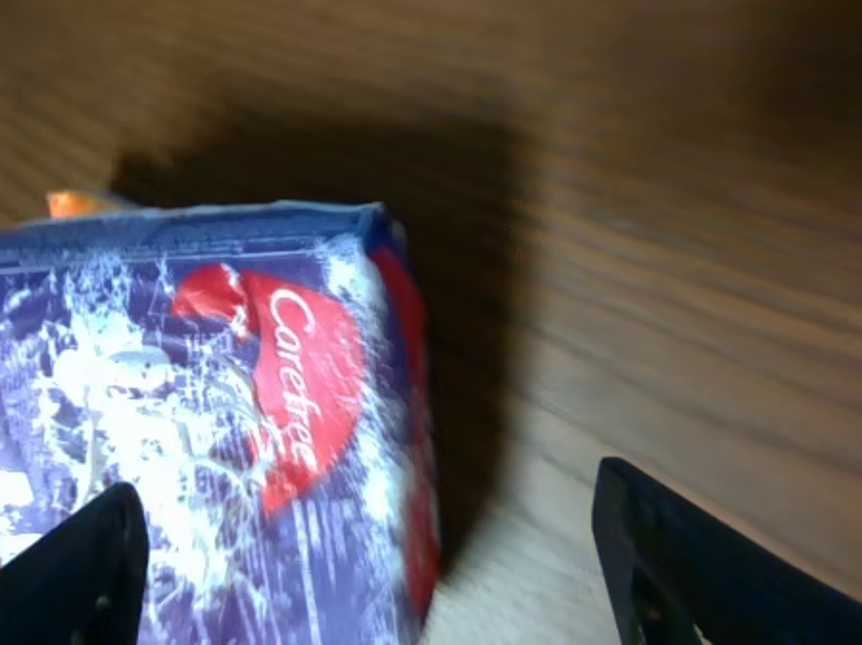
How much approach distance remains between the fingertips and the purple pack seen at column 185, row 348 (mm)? 50 millimetres or so.
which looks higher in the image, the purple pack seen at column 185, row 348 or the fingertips The purple pack seen at column 185, row 348 is higher in the image.
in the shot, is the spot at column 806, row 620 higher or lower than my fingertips In the shot, the spot at column 806, row 620 appears lower than the fingertips.
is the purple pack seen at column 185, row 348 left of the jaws yes
